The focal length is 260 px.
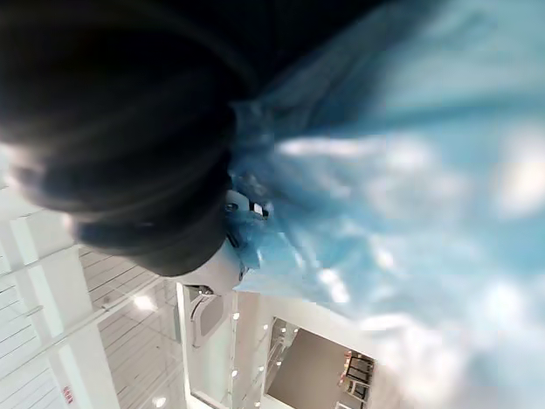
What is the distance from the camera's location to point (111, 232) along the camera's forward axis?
0.052 meters

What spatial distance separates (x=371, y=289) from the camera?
94 mm

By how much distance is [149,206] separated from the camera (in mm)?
49

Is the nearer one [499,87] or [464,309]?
[499,87]

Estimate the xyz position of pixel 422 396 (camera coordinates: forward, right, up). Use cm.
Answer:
(9.8, 5.7, -7.3)

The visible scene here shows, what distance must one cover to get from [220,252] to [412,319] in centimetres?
7.4

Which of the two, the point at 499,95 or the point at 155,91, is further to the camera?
the point at 499,95

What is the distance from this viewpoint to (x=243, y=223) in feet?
0.297

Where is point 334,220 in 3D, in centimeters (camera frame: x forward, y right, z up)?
(8.5, 2.0, -0.5)

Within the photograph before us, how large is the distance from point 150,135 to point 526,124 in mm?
85

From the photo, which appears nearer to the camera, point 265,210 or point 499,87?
point 499,87

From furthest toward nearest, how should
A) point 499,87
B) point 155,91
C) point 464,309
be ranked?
point 464,309
point 499,87
point 155,91

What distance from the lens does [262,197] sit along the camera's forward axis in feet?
0.277

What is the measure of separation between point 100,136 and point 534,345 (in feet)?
0.400

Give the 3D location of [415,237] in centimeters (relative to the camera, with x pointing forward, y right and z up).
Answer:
(8.1, 4.4, -1.0)

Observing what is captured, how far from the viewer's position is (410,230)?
8.0cm

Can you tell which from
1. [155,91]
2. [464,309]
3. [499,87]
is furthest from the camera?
[464,309]

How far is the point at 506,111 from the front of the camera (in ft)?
0.215

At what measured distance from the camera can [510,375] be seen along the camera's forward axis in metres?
0.080

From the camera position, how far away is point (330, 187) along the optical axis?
0.079m

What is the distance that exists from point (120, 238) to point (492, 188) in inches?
3.65

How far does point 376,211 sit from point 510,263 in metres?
0.041

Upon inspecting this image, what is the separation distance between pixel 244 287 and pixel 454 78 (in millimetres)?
90
